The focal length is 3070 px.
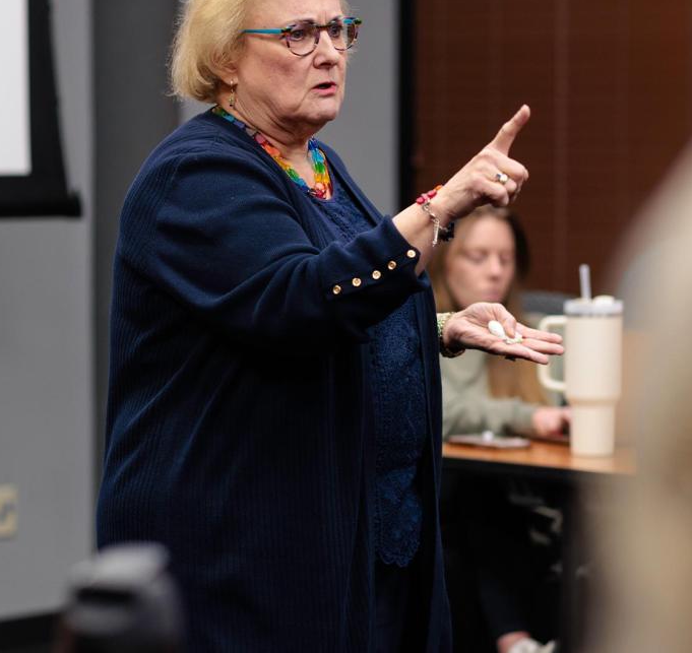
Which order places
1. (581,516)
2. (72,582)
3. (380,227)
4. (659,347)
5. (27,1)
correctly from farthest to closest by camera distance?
(27,1), (581,516), (380,227), (72,582), (659,347)

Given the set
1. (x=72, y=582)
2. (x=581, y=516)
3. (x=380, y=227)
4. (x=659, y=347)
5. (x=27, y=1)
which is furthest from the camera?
(x=27, y=1)

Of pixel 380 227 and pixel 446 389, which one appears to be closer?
pixel 380 227

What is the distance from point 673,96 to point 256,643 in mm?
5673

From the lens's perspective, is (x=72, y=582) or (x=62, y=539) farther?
(x=62, y=539)

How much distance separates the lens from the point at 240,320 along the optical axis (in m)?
3.33

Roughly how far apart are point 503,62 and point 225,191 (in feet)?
19.0

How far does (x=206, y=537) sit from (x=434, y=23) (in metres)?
5.89

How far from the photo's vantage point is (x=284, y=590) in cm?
355

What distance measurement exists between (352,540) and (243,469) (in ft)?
0.58

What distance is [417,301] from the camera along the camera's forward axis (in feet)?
12.7

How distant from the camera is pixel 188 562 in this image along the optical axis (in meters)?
3.55

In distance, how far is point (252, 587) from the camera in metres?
3.54

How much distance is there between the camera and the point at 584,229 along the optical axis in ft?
29.9

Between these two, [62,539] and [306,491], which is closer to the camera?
[306,491]

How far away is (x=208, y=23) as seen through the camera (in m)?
3.79

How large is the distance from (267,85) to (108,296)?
4.56 metres

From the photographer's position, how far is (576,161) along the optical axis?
29.9ft

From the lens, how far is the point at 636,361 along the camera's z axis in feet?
4.39

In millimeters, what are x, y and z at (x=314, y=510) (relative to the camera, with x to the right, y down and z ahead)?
(-36, 211, 3526)

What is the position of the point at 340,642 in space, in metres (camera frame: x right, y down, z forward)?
(-0.01, 0.37, 3.60)

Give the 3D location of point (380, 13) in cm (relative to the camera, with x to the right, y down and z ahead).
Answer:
(10, -93, 915)

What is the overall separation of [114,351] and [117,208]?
470cm
